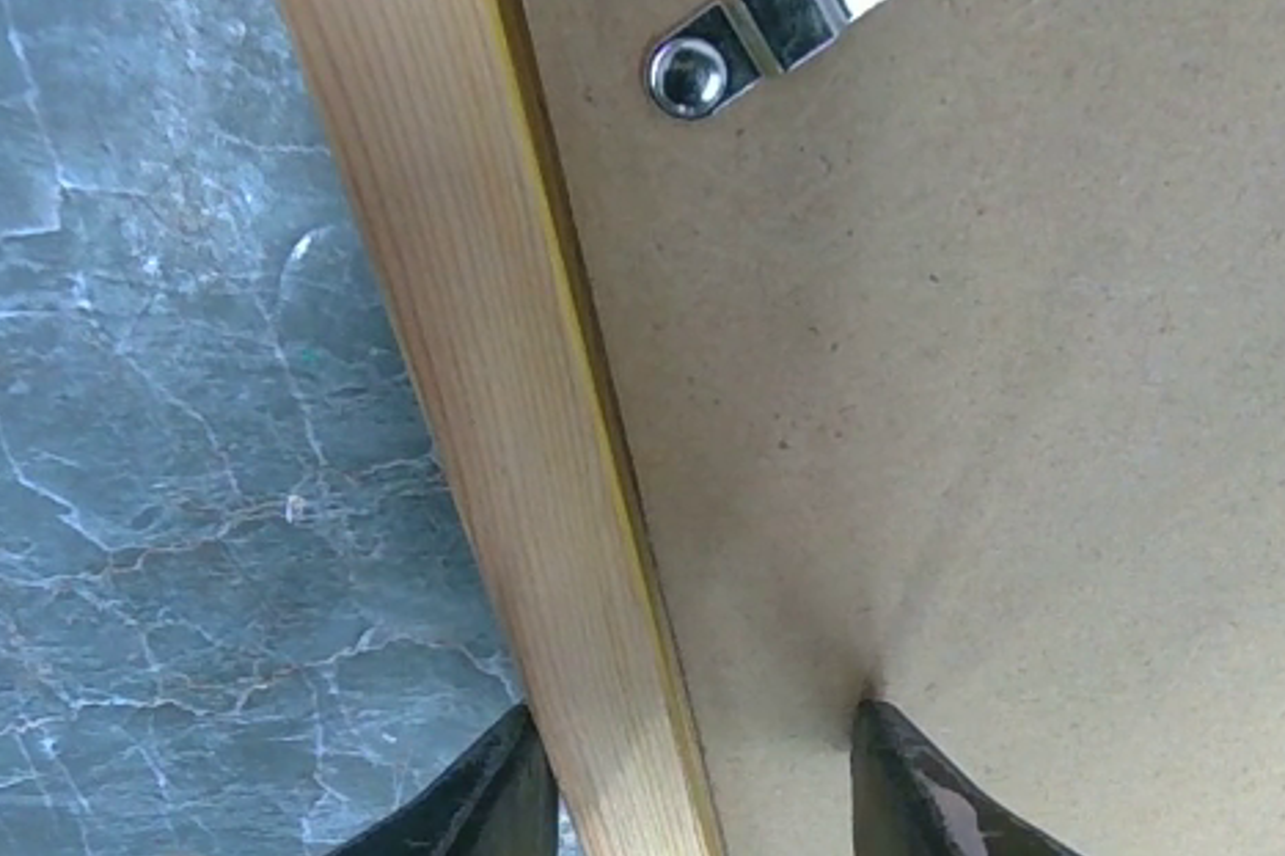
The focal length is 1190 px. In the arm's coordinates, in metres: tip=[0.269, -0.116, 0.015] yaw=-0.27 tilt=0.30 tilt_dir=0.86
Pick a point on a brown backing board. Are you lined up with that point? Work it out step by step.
Brown backing board: pixel (1236, 320)
Going straight down, the gripper lands at: (695, 696)
Error right in the picture ≈ 0.060 m
Error up in the picture ≈ 0.050 m
Picture right, in the arm's axes = (cos(yaw), sin(yaw)) = (cos(-0.27), sin(-0.27)) = (0.964, -0.267)
Picture up, in the arm's axes = (-sin(yaw), cos(yaw)) = (0.267, 0.964)
Move = error right × picture right + error up × picture up = 0.060 × (0.964, -0.267) + 0.050 × (0.267, 0.964) = (0.071, 0.032) m
Goal = tip + move = (0.269, -0.116) + (0.071, 0.032) = (0.340, -0.084) m
Distance to move = √(0.071² + 0.032²) = 0.078 m
Lined up (within 0.02 m)? 0.078 ≥ 0.02, so no
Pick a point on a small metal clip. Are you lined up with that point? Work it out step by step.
Small metal clip: pixel (760, 31)
Going straight down, the gripper lands at: (695, 696)
Error right in the picture ≈ 0.007 m
Error up in the picture ≈ 0.081 m
Picture right, in the arm's axes = (cos(yaw), sin(yaw)) = (cos(-0.27), sin(-0.27)) = (0.964, -0.267)
Picture up, in the arm's axes = (-sin(yaw), cos(yaw)) = (0.267, 0.964)
Move = error right × picture right + error up × picture up = 0.007 × (0.964, -0.267) + 0.081 × (0.267, 0.964) = (0.028, 0.076) m
Goal = tip + move = (0.269, -0.116) + (0.028, 0.076) = (0.297, -0.040) m
Distance to move = √(0.028² + 0.076²) = 0.081 m
Lined up (within 0.02 m)? 0.081 ≥ 0.02, so no
